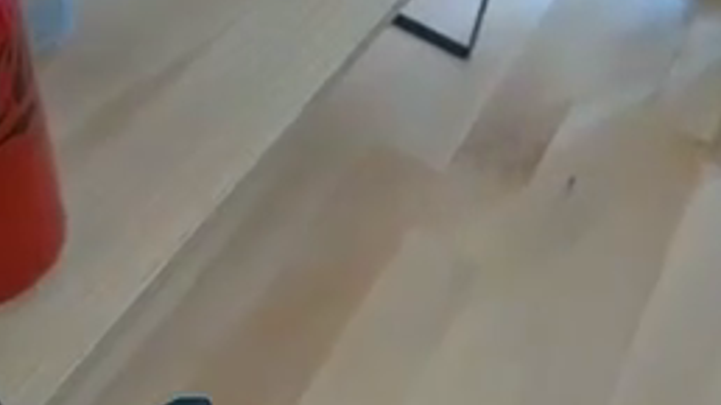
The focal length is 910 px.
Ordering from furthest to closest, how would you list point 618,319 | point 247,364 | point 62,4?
point 618,319 → point 247,364 → point 62,4

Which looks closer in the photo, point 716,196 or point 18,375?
point 18,375

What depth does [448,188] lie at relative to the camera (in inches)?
21.29

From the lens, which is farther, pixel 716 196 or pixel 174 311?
pixel 716 196

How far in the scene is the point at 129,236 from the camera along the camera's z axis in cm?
31.8

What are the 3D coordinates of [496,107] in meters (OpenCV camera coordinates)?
(0.088, -0.060, 0.587)

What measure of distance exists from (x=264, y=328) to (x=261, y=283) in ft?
0.090

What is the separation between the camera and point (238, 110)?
36.1 cm

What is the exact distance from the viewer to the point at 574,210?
0.543m

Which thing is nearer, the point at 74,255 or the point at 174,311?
the point at 74,255

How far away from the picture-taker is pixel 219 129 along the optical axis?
13.93 inches

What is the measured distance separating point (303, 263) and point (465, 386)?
4.35 inches

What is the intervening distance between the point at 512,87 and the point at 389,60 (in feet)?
0.271

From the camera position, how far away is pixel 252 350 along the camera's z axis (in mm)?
459

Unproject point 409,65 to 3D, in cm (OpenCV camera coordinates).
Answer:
(3.3, -8.8, 60.0)

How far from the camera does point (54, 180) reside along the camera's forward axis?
0.287 metres

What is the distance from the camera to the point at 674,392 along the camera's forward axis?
0.475m

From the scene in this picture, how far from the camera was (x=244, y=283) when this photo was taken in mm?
483

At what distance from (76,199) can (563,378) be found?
0.890 ft

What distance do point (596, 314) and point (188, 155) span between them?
263 millimetres

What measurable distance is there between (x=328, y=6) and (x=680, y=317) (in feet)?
0.875

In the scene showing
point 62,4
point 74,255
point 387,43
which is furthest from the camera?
point 387,43

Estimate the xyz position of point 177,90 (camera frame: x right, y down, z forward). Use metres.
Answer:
(-0.071, -0.043, 0.363)
